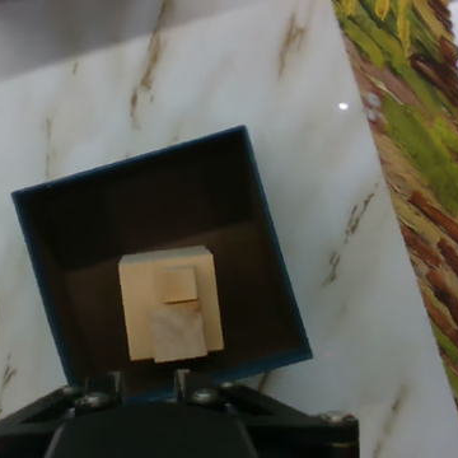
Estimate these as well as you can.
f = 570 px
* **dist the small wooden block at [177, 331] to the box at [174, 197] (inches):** 4.5
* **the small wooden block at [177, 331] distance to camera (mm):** 325
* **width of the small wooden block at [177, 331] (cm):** 2.9
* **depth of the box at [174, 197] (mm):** 407
